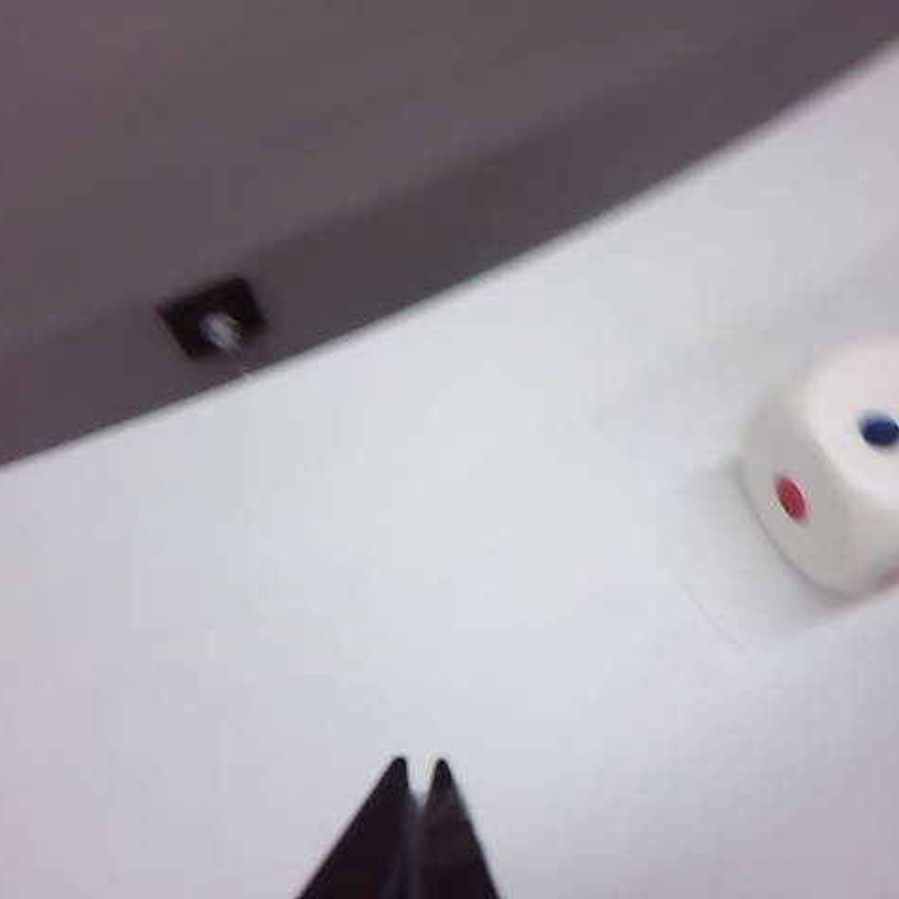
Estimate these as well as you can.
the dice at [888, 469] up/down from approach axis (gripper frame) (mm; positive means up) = -73
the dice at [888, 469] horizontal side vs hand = right
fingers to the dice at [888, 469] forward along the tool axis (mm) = 199
